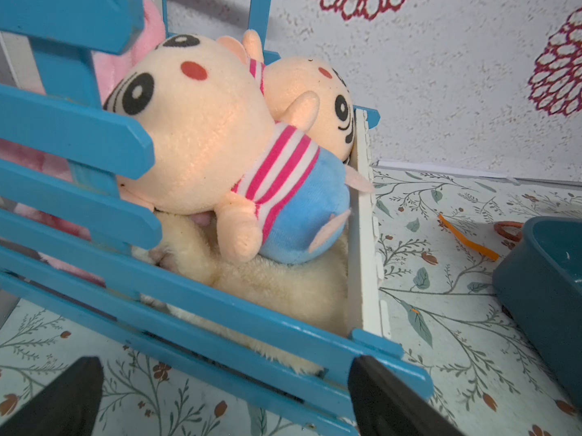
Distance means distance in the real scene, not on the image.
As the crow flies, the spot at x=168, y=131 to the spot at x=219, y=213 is 5.2 centimeters.
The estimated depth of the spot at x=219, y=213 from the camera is 16.0 centimeters.
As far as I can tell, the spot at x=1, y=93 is 8.1 centimeters from the camera.
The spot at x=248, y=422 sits 17.3 centimeters from the camera.
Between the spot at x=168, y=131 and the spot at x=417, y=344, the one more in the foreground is the spot at x=168, y=131.
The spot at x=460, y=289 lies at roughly 29.8 centimeters from the camera.
